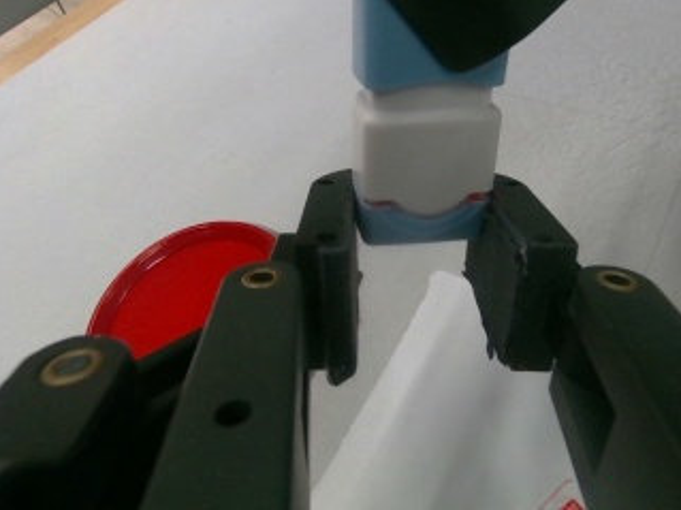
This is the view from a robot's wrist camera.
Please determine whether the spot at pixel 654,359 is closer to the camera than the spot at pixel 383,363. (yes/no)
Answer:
yes
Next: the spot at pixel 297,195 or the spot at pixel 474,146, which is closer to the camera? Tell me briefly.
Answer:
The closer one is the spot at pixel 474,146.
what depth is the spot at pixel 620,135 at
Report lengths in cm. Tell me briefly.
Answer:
Approximately 17.3 centimeters.
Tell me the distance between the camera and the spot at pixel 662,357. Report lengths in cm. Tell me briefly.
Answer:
5.8 centimeters or so.
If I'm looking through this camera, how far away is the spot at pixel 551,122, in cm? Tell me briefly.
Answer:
Roughly 18.5 centimeters.
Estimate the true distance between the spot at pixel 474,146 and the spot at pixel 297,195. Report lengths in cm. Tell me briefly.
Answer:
My estimate is 11.4 centimeters.
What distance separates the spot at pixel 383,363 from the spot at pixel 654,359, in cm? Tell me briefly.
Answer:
About 9.5 centimeters, straight-line.
